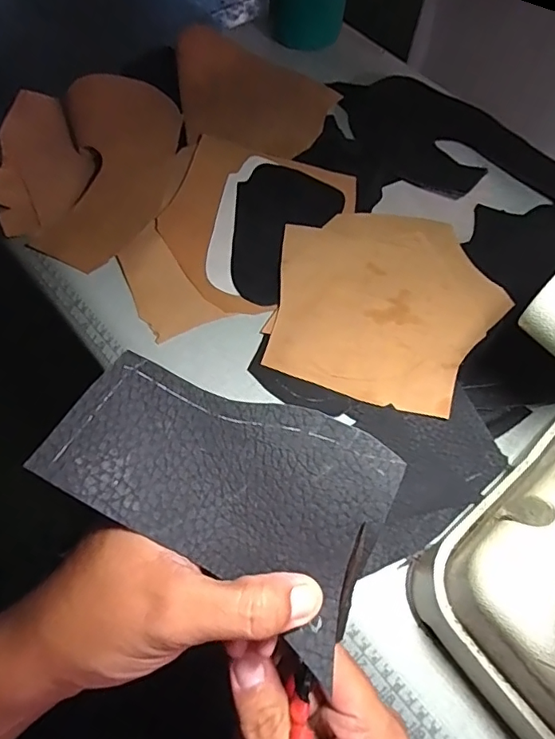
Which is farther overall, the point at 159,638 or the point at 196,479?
the point at 196,479

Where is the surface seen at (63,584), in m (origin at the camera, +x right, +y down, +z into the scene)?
(-0.090, 0.091, 0.218)

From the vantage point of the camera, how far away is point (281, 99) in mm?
550

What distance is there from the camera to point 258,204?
474 millimetres

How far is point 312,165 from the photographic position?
19.93 inches

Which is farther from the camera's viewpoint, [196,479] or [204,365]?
[204,365]

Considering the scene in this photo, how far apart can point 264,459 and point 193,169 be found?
0.346 meters

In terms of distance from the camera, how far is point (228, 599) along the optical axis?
0.671 feet

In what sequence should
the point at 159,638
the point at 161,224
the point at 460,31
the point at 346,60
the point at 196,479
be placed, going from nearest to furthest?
the point at 159,638
the point at 196,479
the point at 161,224
the point at 346,60
the point at 460,31

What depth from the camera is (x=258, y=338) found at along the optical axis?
1.423 ft

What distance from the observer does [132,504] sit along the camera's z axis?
0.721 ft

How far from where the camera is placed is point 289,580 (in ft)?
0.728

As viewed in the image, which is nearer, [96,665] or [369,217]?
[96,665]

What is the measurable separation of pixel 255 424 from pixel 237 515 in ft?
0.138

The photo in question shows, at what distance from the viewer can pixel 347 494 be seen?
0.230 m

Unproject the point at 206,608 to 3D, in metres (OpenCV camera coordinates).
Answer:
(-0.028, 0.093, 0.203)

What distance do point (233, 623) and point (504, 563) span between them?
14.5 cm

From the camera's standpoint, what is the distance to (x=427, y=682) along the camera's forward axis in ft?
1.061

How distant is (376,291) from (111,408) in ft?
0.924

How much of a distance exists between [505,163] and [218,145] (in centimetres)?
35.6

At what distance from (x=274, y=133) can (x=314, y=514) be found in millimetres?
424

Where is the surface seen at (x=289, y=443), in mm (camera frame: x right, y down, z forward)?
(5, 33, 233)

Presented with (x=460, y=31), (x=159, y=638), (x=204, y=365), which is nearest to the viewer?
(x=159, y=638)
